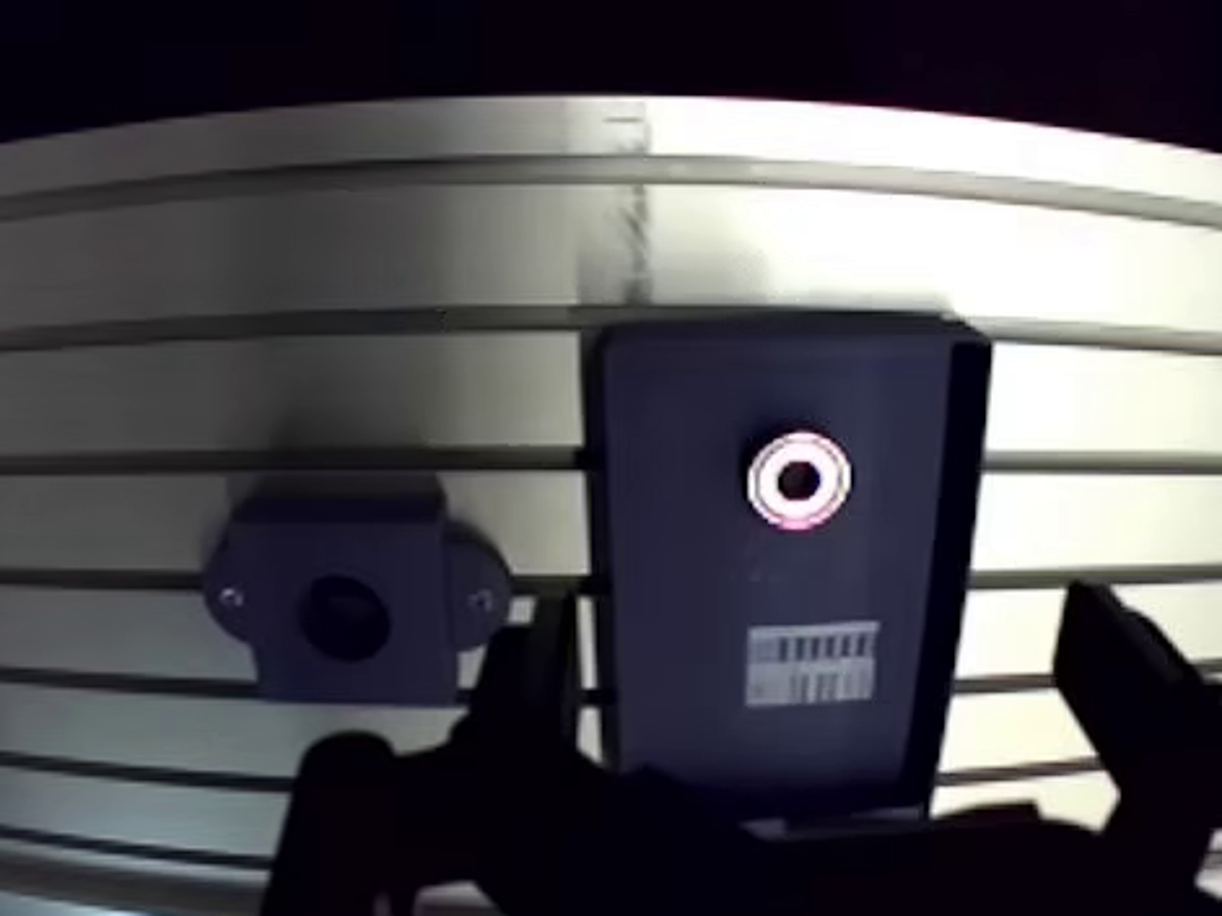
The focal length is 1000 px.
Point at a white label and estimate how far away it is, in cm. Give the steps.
Location: (813, 662)
Endpoints: (746, 668), (876, 661)
Apparent size = √((876 - 746)² + (668 - 661)²) = 130 px
Actual size ≈ 5.1 cm
Distance from the camera = focal length × actual size / apparent size = 1000 × 5.1 / 130 = 39.2 cm
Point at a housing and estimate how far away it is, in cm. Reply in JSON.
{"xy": [343, 603], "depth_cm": 34.6}
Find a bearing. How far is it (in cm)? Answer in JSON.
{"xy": [800, 476], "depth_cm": 34.1}
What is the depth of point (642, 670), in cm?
37.4
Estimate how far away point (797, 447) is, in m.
0.330
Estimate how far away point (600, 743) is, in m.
0.396
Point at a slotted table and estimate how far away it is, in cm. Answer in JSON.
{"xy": [1161, 258], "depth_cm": 32.5}
